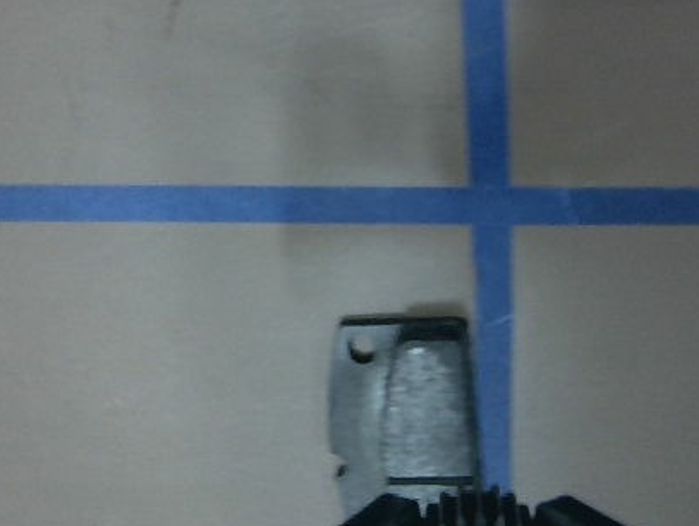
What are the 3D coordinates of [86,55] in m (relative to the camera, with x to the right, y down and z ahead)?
(-0.062, -0.049, 0.192)

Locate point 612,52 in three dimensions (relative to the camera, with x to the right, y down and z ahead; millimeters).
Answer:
(60, -48, 175)

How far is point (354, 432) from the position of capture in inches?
8.73

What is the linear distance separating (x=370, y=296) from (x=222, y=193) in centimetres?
4.6

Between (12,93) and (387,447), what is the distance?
0.428 ft

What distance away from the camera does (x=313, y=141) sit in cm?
19.3

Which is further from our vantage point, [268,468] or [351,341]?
[268,468]

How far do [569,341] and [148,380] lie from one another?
0.116 m

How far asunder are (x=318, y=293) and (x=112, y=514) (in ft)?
0.331

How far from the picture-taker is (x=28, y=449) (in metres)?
0.244

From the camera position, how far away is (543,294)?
202 millimetres

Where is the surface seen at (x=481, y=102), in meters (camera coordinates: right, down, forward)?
(0.031, -0.038, 0.184)

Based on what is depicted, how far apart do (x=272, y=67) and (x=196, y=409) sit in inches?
3.95

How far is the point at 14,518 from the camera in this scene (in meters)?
0.255

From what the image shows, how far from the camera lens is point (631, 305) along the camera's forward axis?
0.200 metres

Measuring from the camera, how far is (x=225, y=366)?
0.733ft

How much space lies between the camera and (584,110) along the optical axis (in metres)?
0.181

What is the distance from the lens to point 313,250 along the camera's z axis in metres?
0.205

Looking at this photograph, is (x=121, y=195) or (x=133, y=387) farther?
(x=133, y=387)

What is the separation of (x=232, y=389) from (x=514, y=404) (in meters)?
0.078

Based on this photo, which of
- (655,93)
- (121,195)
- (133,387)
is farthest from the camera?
(133,387)

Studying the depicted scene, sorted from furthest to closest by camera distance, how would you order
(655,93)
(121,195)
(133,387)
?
1. (133,387)
2. (121,195)
3. (655,93)

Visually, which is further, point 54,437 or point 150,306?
point 54,437
